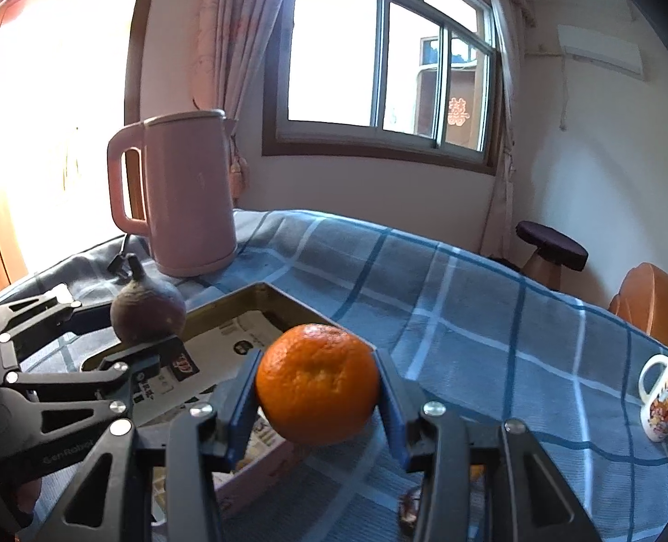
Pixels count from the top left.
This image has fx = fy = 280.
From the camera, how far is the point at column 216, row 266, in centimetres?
38.2 centimetres

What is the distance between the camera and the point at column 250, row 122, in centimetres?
95.3 centimetres

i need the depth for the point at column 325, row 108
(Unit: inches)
47.4 inches

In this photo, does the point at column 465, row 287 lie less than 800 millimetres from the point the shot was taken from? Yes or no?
Yes

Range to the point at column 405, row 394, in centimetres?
8.2 centimetres

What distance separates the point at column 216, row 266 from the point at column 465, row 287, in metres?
0.340 metres

